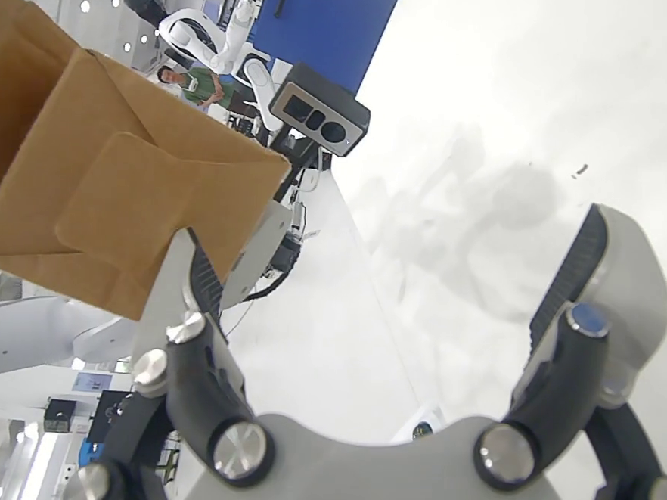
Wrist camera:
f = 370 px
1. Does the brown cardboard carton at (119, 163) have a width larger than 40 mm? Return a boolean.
true
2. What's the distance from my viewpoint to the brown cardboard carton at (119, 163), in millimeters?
It's 121 mm away.
